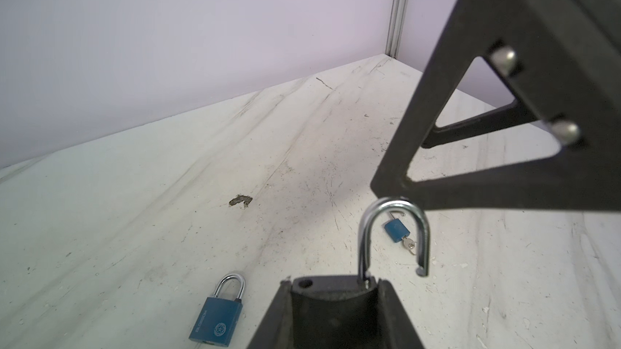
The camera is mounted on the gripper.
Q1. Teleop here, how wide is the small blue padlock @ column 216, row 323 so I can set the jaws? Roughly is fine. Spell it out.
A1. four centimetres

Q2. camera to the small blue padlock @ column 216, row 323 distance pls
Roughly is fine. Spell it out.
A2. twenty-four centimetres

